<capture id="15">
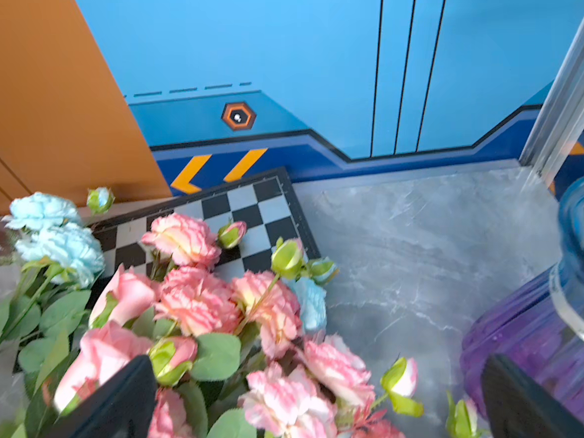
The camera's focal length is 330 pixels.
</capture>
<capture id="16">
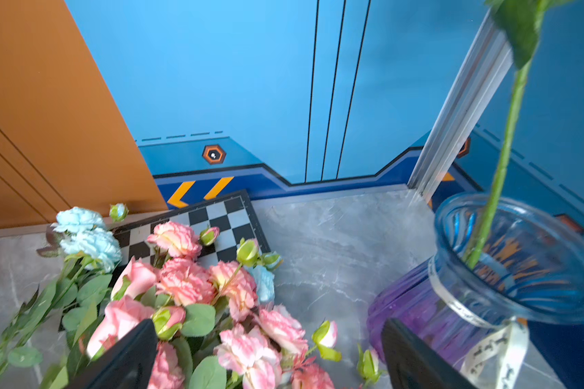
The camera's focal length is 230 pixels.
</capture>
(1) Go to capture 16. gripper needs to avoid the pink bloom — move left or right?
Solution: right
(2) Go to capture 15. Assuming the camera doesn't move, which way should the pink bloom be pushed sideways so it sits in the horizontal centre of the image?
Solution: right
